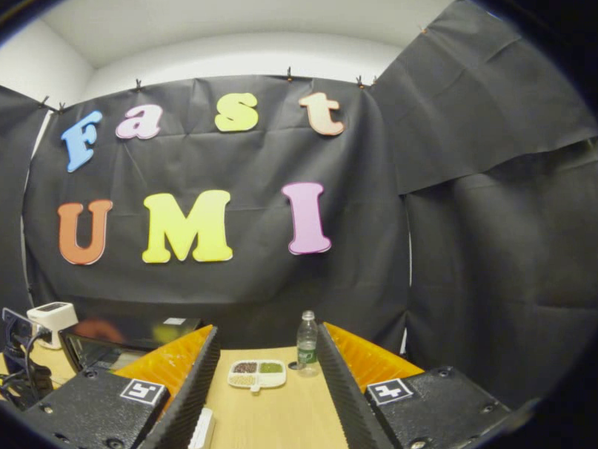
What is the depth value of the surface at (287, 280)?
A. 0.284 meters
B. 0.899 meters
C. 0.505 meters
B.

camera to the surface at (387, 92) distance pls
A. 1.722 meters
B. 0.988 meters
B.

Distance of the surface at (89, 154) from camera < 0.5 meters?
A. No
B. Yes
A.

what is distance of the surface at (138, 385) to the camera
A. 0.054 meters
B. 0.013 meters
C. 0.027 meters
A.

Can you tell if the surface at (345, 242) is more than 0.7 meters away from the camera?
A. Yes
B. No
A.

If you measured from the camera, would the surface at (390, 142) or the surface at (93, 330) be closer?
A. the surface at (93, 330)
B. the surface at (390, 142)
A.

